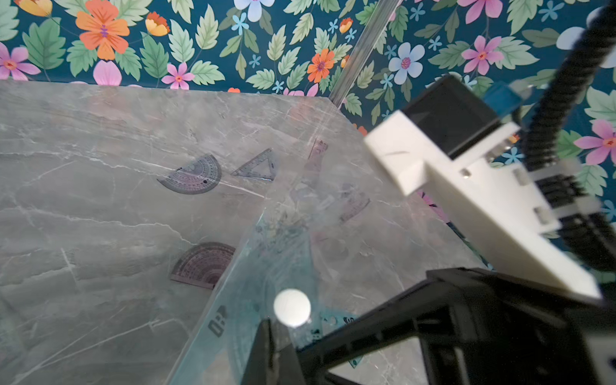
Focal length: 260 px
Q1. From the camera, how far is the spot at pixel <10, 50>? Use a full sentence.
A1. Measured from the camera, the spot at pixel <10, 50> is 31.4 cm away.

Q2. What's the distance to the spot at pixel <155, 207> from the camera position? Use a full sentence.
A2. Measured from the camera, the spot at pixel <155, 207> is 30.0 cm away.

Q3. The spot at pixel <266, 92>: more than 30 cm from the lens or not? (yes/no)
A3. Yes

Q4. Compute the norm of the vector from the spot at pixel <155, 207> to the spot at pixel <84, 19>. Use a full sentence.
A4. The spot at pixel <155, 207> and the spot at pixel <84, 19> are 30.5 cm apart.

